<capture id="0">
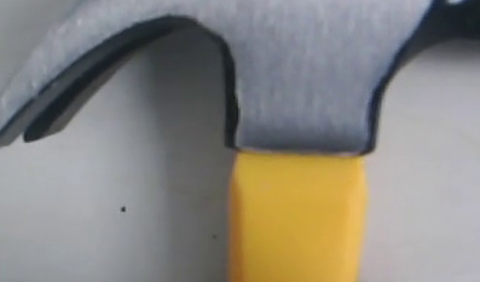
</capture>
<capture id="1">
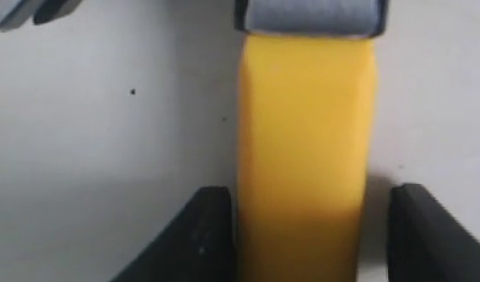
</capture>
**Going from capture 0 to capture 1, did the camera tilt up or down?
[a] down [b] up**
[a] down

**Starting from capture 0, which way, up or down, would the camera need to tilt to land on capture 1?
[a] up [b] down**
[b] down

